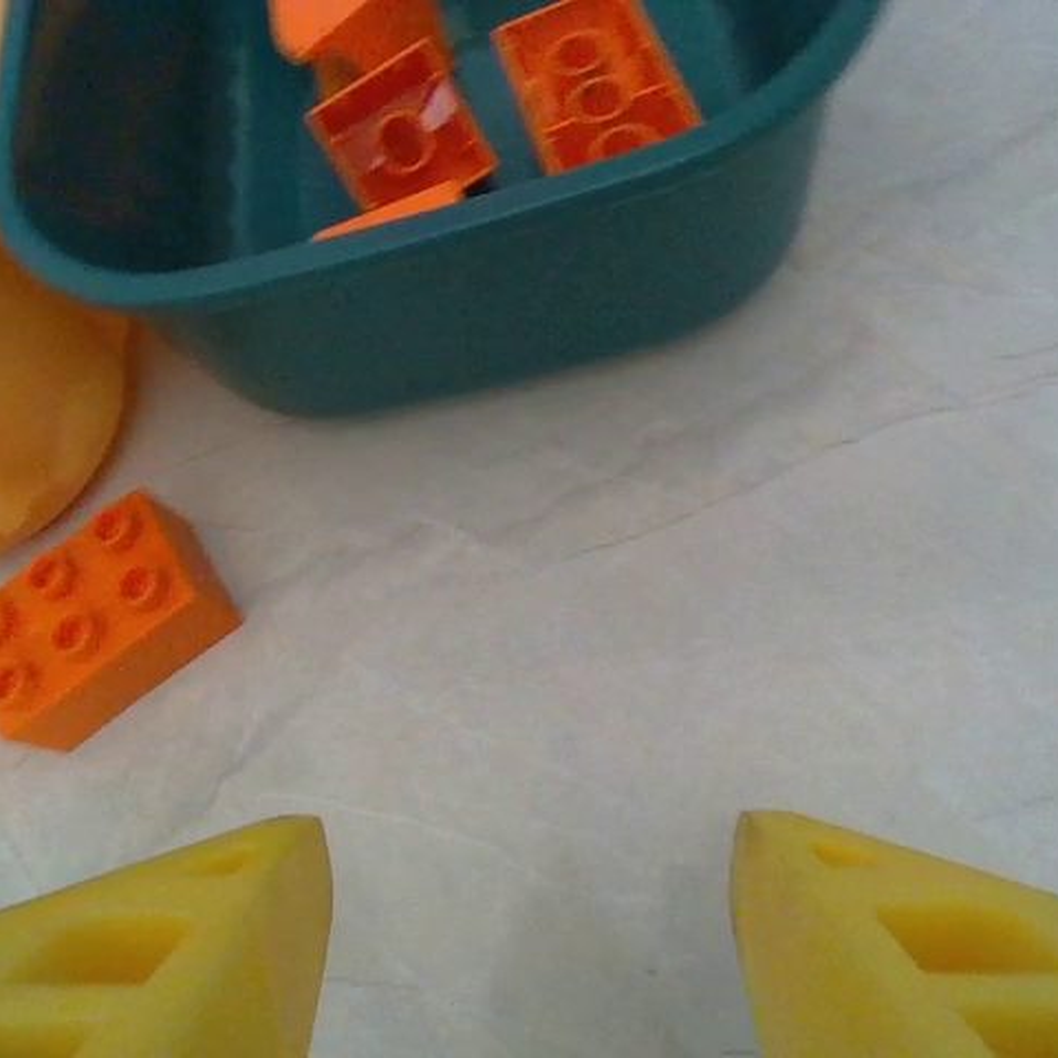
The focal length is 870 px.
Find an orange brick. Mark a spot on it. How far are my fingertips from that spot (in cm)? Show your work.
Where the fingertips would meet: pixel (528, 858), depth ≈ 9.3 cm
Orange brick: pixel (115, 607), depth ≈ 17.3 cm
Ahead = object depth - fingertip depth = 17.3 - 9.3 = 8.0 cm
Right of the fingertips ≈ -8.1 cm
Down from the fingertips ≈ -2.0 cm
Distance = sqrt(ahead^2 + right^2 + down^2) = sqrt(8.0^2 + (-8.1)^2 + (-2.0)^2) = 11.6 cm
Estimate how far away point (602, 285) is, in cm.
15.8
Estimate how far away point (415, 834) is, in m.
0.161
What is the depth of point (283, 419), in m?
0.205
